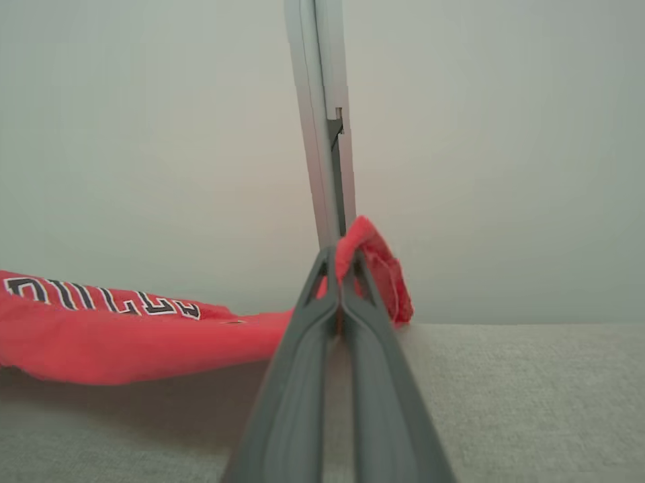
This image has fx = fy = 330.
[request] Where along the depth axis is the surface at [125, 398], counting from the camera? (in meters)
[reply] 0.230 m
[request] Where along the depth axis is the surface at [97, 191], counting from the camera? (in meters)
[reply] 0.576 m
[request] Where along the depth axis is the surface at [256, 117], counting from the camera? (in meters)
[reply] 0.462 m
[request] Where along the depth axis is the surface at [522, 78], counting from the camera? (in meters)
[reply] 0.369 m
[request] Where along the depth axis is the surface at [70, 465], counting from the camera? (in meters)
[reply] 0.184 m
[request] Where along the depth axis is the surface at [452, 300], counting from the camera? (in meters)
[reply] 0.537 m
